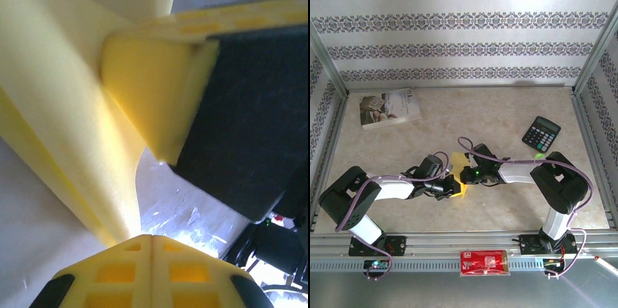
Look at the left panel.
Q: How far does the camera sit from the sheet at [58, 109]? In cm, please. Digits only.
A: 7.3
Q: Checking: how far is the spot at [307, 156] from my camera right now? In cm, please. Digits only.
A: 6.2
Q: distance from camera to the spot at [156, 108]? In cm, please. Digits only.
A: 6.5
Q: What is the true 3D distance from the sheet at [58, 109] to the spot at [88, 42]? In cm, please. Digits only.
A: 2.2
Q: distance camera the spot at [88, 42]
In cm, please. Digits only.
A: 7.5
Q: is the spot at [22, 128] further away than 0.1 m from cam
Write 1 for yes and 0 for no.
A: 0
